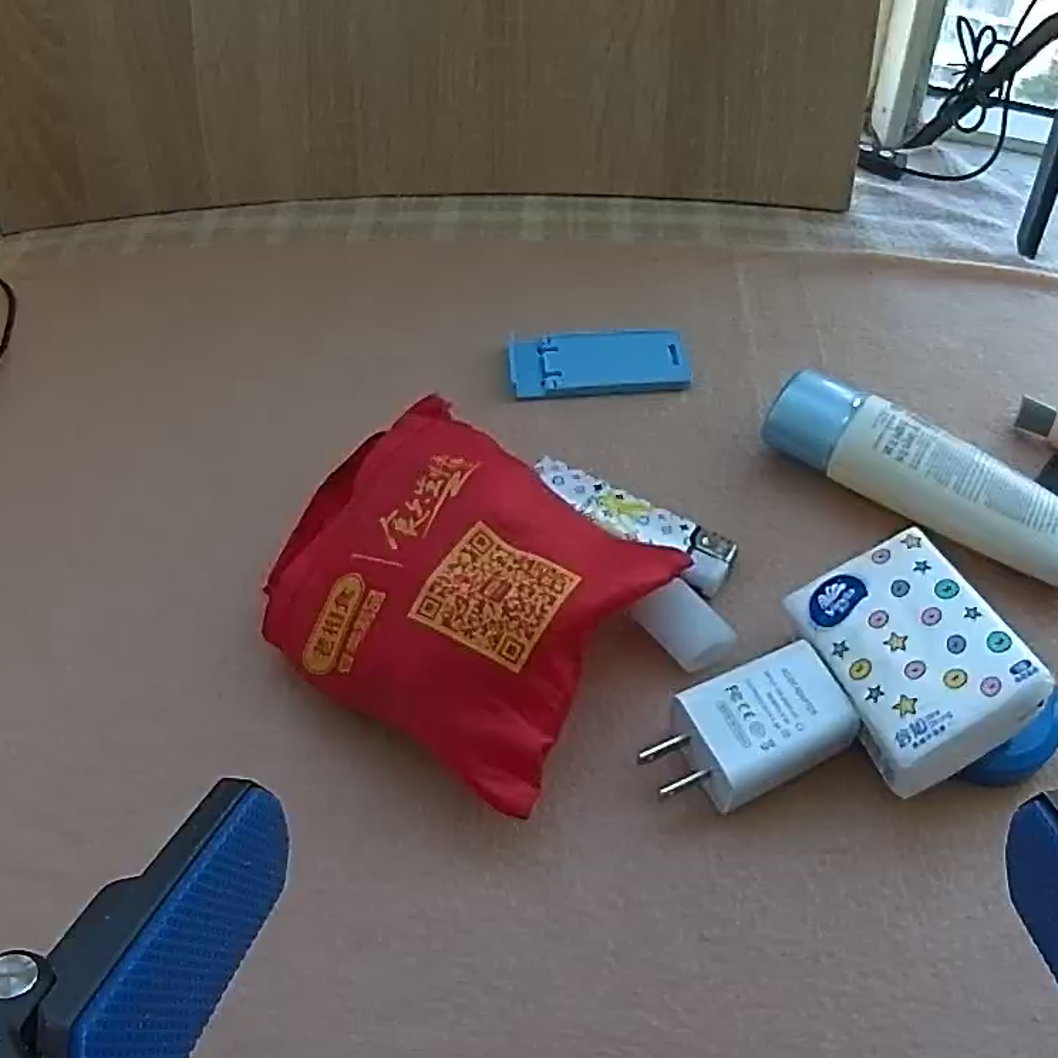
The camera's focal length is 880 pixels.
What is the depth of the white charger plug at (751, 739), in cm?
25.7
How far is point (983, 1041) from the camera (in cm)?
20.7
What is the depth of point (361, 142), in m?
0.44
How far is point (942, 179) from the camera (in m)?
0.52
